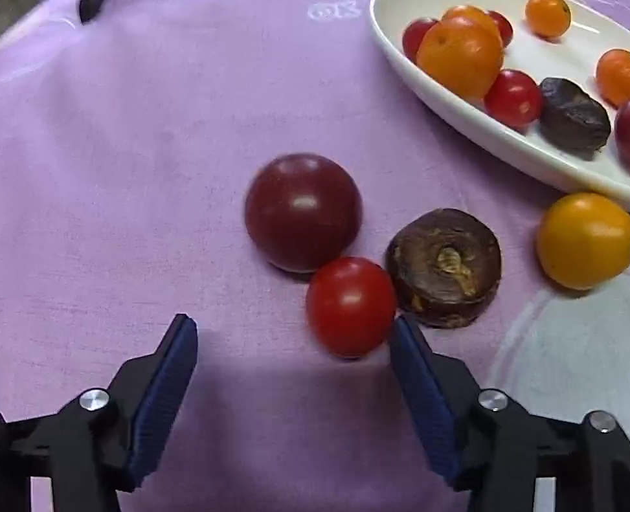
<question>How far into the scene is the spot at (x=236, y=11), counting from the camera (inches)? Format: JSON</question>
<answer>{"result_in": 10.4}</answer>
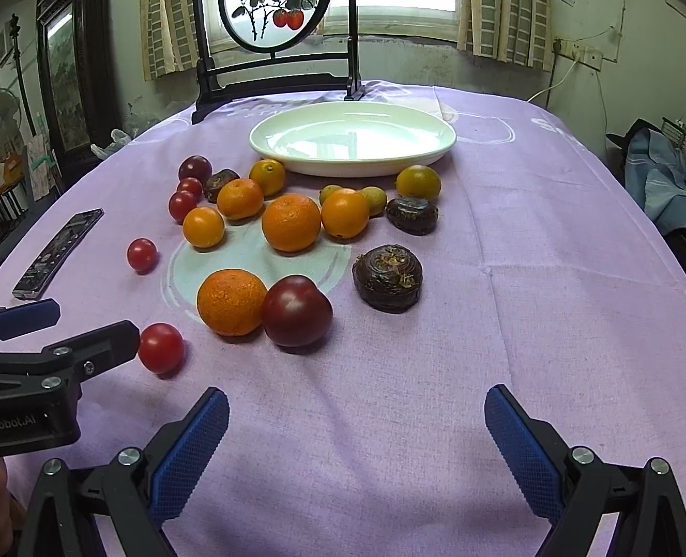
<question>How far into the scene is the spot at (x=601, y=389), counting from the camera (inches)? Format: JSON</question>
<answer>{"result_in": 5.4}</answer>
